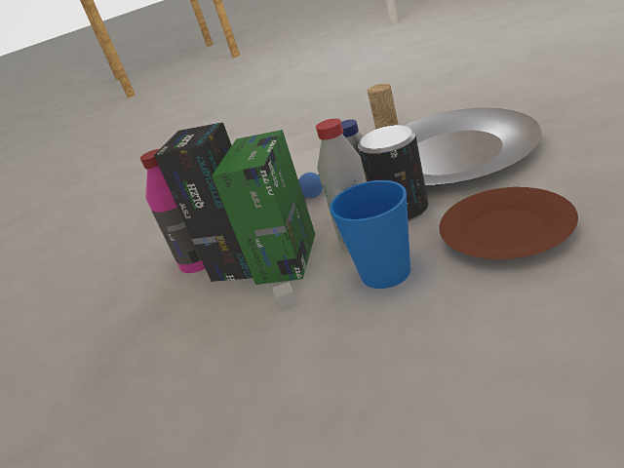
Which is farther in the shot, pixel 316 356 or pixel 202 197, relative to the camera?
pixel 202 197

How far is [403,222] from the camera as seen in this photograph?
0.585 m

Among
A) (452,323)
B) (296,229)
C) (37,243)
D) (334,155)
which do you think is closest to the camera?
(452,323)

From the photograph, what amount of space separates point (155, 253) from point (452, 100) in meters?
0.606

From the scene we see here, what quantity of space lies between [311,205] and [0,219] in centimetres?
72.4

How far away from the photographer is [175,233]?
73.0cm

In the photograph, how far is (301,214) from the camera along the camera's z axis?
0.712 meters

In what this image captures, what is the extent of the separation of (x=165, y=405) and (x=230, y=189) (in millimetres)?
239

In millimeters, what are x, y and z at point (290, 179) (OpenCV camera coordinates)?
(-27, -67, 684)

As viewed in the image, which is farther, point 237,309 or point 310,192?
point 310,192

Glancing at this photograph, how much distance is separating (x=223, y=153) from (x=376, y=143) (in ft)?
0.619

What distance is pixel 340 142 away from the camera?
635 mm

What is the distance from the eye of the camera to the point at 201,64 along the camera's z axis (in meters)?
1.957

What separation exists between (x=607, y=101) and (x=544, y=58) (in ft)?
0.906

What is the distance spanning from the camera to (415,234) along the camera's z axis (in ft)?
2.284

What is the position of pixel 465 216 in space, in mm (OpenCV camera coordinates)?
(189, -21, 682)

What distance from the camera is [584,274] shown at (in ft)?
1.822

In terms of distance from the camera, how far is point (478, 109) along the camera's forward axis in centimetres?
92.6

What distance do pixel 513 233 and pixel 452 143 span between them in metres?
0.278

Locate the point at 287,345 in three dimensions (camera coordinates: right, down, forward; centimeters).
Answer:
(-2.6, 11.8, 58.5)

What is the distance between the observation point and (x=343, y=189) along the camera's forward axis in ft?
2.130

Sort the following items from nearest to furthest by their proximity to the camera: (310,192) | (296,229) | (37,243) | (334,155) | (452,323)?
1. (452,323)
2. (334,155)
3. (296,229)
4. (310,192)
5. (37,243)

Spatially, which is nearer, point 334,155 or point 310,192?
point 334,155
